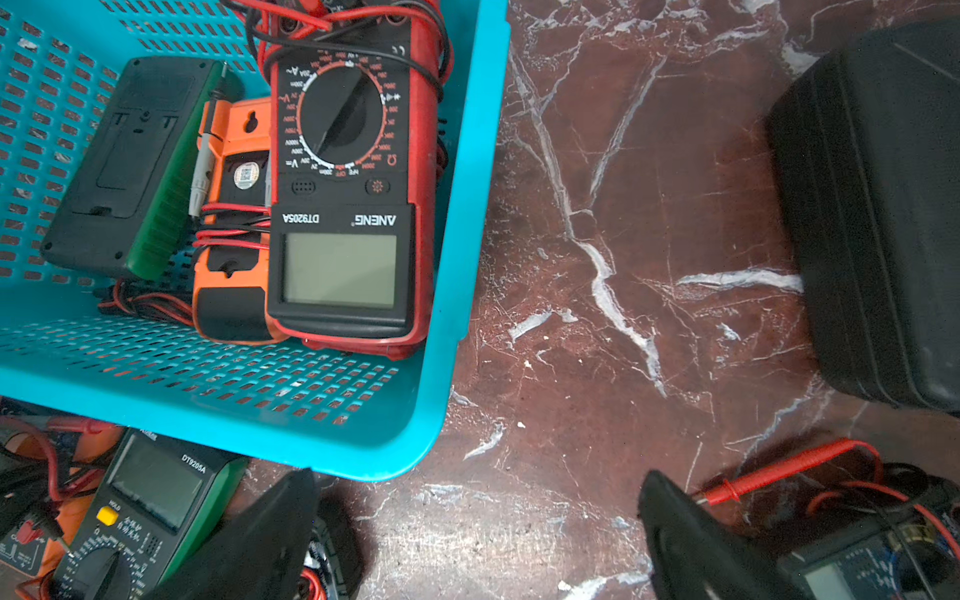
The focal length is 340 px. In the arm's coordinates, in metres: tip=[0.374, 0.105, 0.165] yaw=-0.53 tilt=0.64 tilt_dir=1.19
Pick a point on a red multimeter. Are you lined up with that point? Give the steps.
Red multimeter: at (343, 208)
Where the gripper would land if lowered straight down: (496, 407)
Error right in the picture ≈ -0.071 m
Error up in the picture ≈ 0.102 m
Picture right, in the arm's axes = (cos(yaw), sin(yaw)) = (cos(-0.53), sin(-0.53)) = (0.863, -0.506)
Picture up, in the arm's axes = (-sin(yaw), cos(yaw)) = (0.506, 0.863)
Move = error right × picture right + error up × picture up = -0.071 × (0.863, -0.506) + 0.102 × (0.506, 0.863) = (-0.010, 0.124) m
Goal = tip + move = (0.374, 0.105) + (-0.010, 0.124) = (0.364, 0.229) m
Length of the move = √((-0.010)² + 0.124²) = 0.124 m
Lined up (within 0.02 m)? 0.124 ≥ 0.02, so no
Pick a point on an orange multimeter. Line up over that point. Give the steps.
Orange multimeter: at (234, 249)
Where the gripper would land if lowered straight down: (496, 407)
Error right in the picture ≈ -0.173 m
Error up in the picture ≈ 0.099 m
Picture right, in the arm's axes = (cos(yaw), sin(yaw)) = (cos(-0.53), sin(-0.53)) = (0.863, -0.506)
Picture up, in the arm's axes = (-sin(yaw), cos(yaw)) = (0.506, 0.863)
Move = error right × picture right + error up × picture up = -0.173 × (0.863, -0.506) + 0.099 × (0.506, 0.863) = (-0.099, 0.173) m
Goal = tip + move = (0.374, 0.105) + (-0.099, 0.173) = (0.275, 0.278) m
Length of the move = √((-0.099)² + 0.173²) = 0.199 m
Lined up before moving (within 0.02 m)? 0.199 ≥ 0.02, so no
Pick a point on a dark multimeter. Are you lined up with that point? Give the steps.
Dark multimeter: at (842, 561)
Where the gripper would land if lowered straight down: (496, 407)
Error right in the picture ≈ 0.181 m
Error up in the picture ≈ -0.063 m
Picture right, in the arm's axes = (cos(yaw), sin(yaw)) = (cos(-0.53), sin(-0.53)) = (0.863, -0.506)
Picture up, in the arm's axes = (-sin(yaw), cos(yaw)) = (0.506, 0.863)
Move = error right × picture right + error up × picture up = 0.181 × (0.863, -0.506) + (-0.063) × (0.506, 0.863) = (0.124, -0.146) m
Goal = tip + move = (0.374, 0.105) + (0.124, -0.146) = (0.498, -0.041) m
Length of the move = √(0.124² + (-0.146)²) = 0.192 m
Lined up (within 0.02 m)? 0.192 ≥ 0.02, so no
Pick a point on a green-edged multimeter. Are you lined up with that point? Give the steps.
Green-edged multimeter: at (129, 167)
Where the gripper would land if lowered straight down: (496, 407)
Error right in the picture ≈ -0.261 m
Error up in the picture ≈ 0.159 m
Picture right, in the arm's axes = (cos(yaw), sin(yaw)) = (cos(-0.53), sin(-0.53)) = (0.863, -0.506)
Picture up, in the arm's axes = (-sin(yaw), cos(yaw)) = (0.506, 0.863)
Move = error right × picture right + error up × picture up = -0.261 × (0.863, -0.506) + 0.159 × (0.506, 0.863) = (-0.145, 0.269) m
Goal = tip + move = (0.374, 0.105) + (-0.145, 0.269) = (0.229, 0.374) m
Length of the move = √((-0.145)² + 0.269²) = 0.306 m
Lined up (within 0.02 m)? 0.306 ≥ 0.02, so no
